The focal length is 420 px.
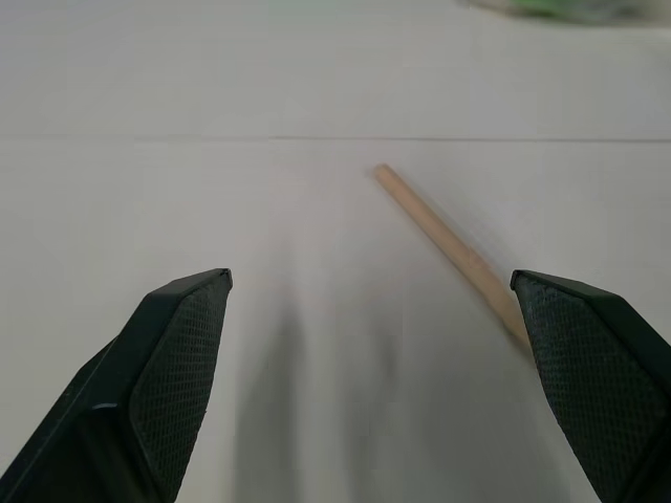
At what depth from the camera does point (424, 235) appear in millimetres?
169

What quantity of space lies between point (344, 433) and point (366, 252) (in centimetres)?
7.1

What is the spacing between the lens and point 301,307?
0.15 m

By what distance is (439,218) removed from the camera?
0.17 metres

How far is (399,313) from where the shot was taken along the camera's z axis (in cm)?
14.4

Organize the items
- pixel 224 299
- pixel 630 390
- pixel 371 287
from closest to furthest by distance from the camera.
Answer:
pixel 630 390 → pixel 224 299 → pixel 371 287

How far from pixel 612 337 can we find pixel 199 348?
7.3 centimetres

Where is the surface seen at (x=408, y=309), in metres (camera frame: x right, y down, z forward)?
(0.026, 0.019, 0.145)

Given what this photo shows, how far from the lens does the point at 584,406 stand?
7.3 centimetres

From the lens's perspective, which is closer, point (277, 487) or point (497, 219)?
point (277, 487)

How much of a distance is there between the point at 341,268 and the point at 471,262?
4.9 centimetres

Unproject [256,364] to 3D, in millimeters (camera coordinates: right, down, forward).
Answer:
(-25, 35, 134)

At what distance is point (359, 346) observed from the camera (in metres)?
0.14

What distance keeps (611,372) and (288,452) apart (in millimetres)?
83

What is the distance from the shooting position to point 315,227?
175mm

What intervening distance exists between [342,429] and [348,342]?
0.094ft

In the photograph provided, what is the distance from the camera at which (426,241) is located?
0.17 meters

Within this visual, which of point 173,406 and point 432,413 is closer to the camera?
point 173,406

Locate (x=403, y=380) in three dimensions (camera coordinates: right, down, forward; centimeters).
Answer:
(2.1, 3.9, 12.7)

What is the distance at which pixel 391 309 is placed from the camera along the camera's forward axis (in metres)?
0.14

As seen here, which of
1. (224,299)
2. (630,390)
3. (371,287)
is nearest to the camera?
(630,390)

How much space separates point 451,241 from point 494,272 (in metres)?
0.02

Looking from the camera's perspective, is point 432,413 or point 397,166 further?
point 397,166
